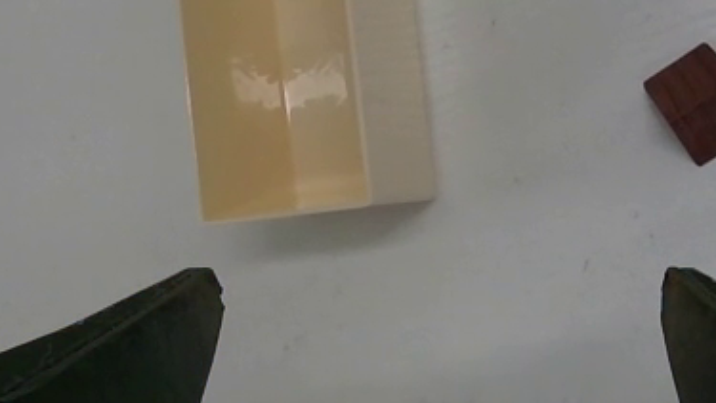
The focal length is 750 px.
> What is the lateral distance, with direction, from the gripper tips to the dark brown cube?
a) 0.094 m to the right b) 0.094 m to the left
a
